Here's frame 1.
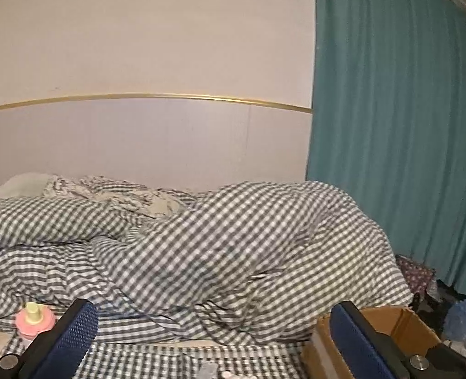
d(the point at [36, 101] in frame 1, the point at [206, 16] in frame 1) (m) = 0.953
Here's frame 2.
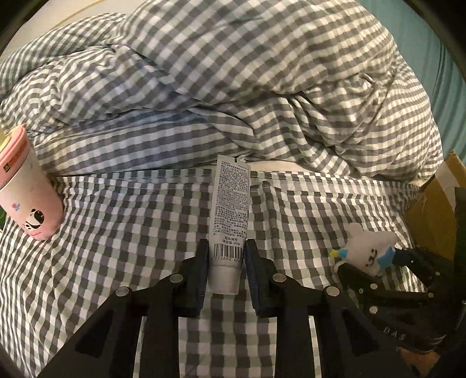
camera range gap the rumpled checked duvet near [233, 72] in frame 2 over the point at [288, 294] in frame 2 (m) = 0.080
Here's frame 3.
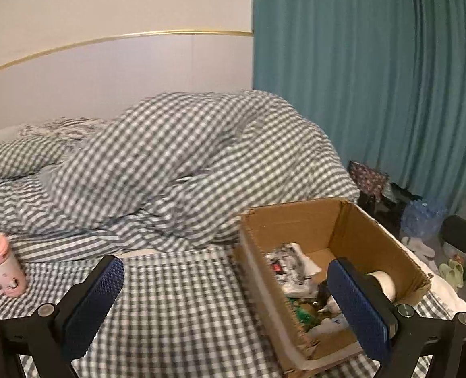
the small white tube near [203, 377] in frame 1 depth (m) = 0.464
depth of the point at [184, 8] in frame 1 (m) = 1.182
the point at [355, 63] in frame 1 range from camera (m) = 1.411
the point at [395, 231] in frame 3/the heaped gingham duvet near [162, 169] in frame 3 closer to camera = heaped gingham duvet near [162, 169] in frame 3
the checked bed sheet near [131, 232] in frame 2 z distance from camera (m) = 0.159
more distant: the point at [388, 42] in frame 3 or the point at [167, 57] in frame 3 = point at [388, 42] in frame 3
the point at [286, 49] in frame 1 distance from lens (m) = 1.307
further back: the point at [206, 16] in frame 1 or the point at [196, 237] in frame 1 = point at [206, 16] in frame 1
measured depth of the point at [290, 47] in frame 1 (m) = 1.307
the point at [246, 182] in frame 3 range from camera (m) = 0.533
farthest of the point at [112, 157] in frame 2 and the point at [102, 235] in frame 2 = point at [112, 157] in frame 2
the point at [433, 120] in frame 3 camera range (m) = 1.560
